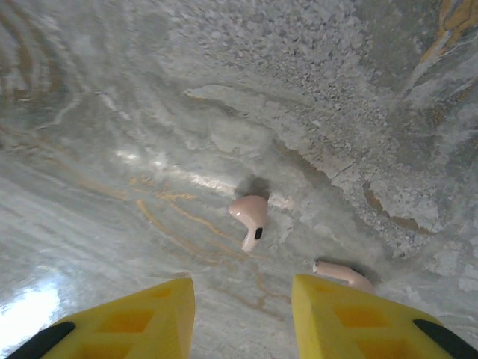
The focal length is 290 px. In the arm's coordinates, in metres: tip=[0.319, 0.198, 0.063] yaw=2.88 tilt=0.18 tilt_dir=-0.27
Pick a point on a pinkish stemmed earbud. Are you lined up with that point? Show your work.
Pinkish stemmed earbud: at (248, 209)
Spot straight below the gripper: (257, 224)
Error right in the picture ≈ -0.005 m
Error up in the picture ≈ 0.007 m
Picture right, in the arm's axes = (cos(yaw), sin(yaw)) = (cos(2.88), sin(2.88)) = (-0.966, 0.259)
Picture up, in the arm's axes = (-sin(yaw), cos(yaw)) = (-0.259, -0.966)
Move = error right × picture right + error up × picture up = -0.005 × (-0.966, 0.259) + 0.007 × (-0.259, -0.966) = (0.003, -0.008) m
New position = tip + move = (0.319, 0.198) + (0.003, -0.008) = (0.322, 0.190) m
Distance to move = √(0.003² + (-0.008)²) = 0.009 m
Lined up (within 0.02 m)? 0.009 < 0.02, so yes
